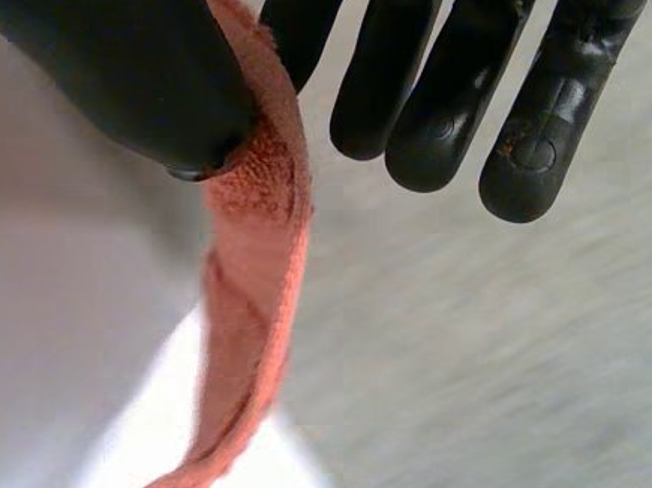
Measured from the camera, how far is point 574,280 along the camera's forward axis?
534 millimetres

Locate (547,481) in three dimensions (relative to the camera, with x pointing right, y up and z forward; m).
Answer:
(0.214, -0.229, 0.578)

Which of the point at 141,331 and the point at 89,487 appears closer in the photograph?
the point at 89,487

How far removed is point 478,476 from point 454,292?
0.616ft

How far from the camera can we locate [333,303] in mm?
568

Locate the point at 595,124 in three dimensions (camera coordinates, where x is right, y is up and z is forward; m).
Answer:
(0.236, 0.104, 0.503)

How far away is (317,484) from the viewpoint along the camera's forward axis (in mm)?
610

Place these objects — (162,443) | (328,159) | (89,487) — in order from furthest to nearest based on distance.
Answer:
(328,159) > (162,443) > (89,487)

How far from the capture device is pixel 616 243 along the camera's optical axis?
1.715 feet

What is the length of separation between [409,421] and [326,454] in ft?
0.300

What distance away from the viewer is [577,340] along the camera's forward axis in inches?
21.48

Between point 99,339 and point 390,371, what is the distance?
0.892 ft

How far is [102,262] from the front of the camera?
488mm

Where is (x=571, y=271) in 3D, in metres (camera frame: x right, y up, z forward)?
(0.223, -0.025, 0.533)

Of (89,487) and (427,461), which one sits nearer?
(89,487)

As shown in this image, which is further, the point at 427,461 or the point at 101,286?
the point at 427,461

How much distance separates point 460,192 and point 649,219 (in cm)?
16.8

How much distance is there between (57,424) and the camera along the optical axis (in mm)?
354

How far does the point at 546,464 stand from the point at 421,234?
0.255 metres

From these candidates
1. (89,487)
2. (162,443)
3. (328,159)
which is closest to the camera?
(89,487)

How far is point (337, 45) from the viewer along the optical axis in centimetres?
51.6

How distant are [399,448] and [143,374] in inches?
10.62

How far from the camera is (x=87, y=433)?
1.219 ft
